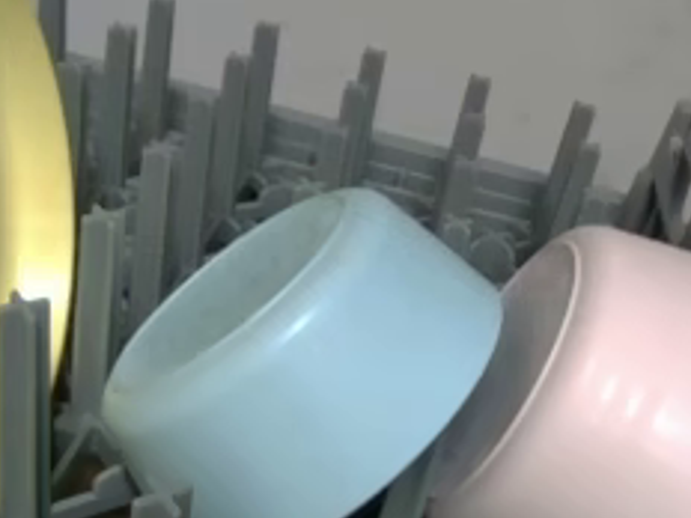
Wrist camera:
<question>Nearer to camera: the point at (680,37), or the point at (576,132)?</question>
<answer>point at (576,132)</answer>
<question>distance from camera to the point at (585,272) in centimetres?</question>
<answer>25.6</answer>
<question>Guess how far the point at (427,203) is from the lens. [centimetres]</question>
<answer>51.4</answer>
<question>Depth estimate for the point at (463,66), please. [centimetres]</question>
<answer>58.5</answer>
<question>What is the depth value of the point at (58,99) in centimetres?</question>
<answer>32.2</answer>
